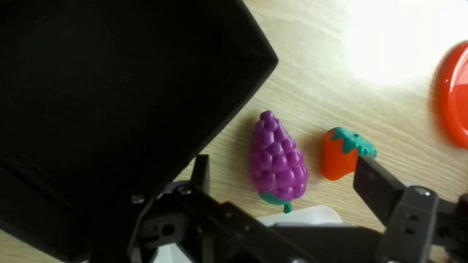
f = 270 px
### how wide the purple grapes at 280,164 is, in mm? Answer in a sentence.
The span of the purple grapes at 280,164 from edge to edge is 44 mm.

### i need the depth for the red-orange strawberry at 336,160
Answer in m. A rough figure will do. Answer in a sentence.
The camera sees the red-orange strawberry at 336,160 at a depth of 0.24 m.

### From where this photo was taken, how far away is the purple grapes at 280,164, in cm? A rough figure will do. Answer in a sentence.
The purple grapes at 280,164 sits 20 cm from the camera.

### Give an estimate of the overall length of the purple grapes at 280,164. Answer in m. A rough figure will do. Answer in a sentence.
The longest side of the purple grapes at 280,164 is approximately 0.06 m.

